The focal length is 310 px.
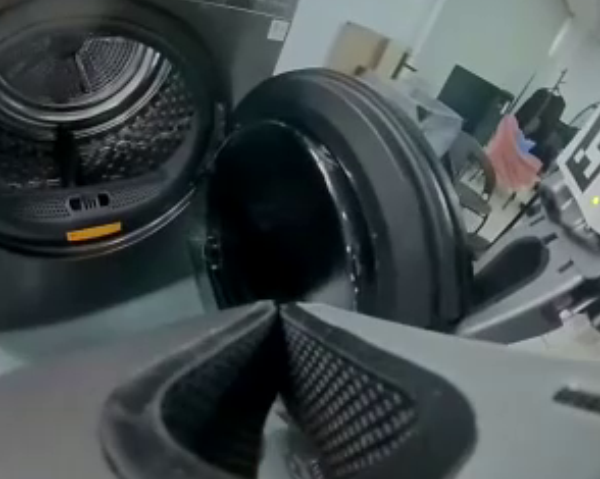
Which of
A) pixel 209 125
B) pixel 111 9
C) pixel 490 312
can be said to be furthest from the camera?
pixel 209 125

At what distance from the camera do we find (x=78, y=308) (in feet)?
2.161

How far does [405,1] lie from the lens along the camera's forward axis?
53.60 inches

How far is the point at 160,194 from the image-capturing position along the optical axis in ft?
1.921

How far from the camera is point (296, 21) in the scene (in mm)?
1159

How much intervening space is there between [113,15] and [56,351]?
0.724 meters

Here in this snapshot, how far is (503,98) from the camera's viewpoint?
1.887 m

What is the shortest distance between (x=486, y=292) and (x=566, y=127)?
4.690 m

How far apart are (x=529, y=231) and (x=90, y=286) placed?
76.9 centimetres

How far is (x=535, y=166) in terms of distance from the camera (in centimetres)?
295.5

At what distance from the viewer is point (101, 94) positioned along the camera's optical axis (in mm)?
700

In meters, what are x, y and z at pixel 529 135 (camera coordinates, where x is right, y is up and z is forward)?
(3.068, 1.204, 3.430)

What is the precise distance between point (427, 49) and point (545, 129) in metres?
2.688

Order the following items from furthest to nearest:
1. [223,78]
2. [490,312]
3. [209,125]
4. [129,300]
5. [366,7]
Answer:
1. [366,7]
2. [129,300]
3. [209,125]
4. [223,78]
5. [490,312]

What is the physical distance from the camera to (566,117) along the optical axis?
3.364m

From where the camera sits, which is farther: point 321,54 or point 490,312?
point 321,54

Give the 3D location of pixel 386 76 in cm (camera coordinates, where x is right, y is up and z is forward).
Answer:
(53.5, 94.5, 162.5)

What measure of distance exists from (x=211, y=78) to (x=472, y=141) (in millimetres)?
2104

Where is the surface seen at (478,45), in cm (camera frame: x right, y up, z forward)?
(171.7, 169.8, 228.0)

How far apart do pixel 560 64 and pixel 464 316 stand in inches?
227.79

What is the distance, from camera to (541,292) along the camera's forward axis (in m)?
0.179

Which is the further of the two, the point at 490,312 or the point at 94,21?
the point at 94,21

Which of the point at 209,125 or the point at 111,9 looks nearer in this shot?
the point at 111,9
